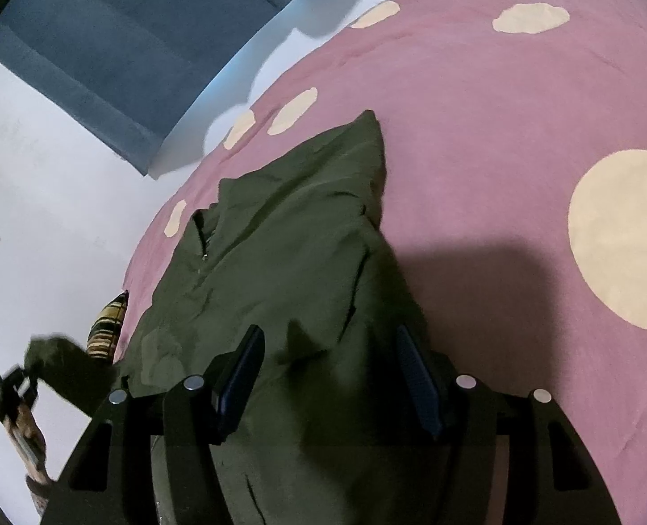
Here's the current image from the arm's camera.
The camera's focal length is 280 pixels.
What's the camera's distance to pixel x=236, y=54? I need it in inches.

Roughly 22.9 inches from the viewpoint.

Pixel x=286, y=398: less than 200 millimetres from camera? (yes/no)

yes

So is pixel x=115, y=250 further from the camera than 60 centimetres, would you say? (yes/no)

yes

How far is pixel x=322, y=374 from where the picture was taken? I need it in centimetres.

13.1 centimetres.

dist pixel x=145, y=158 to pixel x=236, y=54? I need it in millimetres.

The distance is about 455 millimetres.

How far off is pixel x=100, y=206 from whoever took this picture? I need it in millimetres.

Its depth is about 935 millimetres.

